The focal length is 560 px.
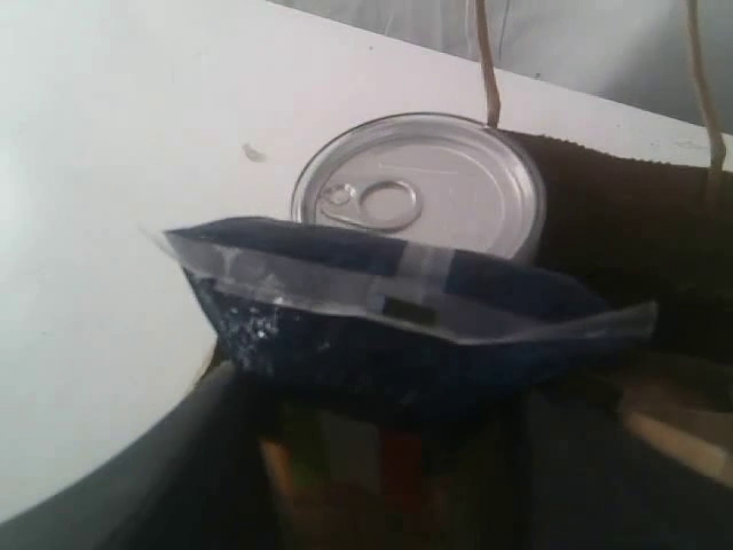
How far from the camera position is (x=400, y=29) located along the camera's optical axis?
2.477 feet

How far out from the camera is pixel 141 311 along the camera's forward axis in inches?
18.68

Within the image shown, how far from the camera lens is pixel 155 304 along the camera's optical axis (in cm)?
47.7

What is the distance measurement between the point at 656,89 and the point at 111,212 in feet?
1.871

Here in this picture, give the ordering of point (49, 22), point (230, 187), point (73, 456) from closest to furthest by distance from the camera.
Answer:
1. point (73, 456)
2. point (230, 187)
3. point (49, 22)

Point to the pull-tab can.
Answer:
[424,189]

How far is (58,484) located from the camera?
404 millimetres

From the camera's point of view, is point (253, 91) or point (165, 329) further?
point (253, 91)

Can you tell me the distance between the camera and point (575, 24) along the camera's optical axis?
2.028ft

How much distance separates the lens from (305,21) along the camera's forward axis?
2.211ft

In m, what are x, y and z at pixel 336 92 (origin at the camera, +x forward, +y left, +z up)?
(0.603, 0.031, 0.168)

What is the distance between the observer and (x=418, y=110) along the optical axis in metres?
0.579

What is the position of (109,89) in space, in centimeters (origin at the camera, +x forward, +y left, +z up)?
(63.0, 28.3, 17.7)

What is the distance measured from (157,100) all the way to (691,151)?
0.538m

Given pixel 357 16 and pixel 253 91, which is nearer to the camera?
pixel 253 91

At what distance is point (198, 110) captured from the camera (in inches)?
23.63

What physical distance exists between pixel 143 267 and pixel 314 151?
0.192 m

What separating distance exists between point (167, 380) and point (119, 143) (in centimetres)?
27.3
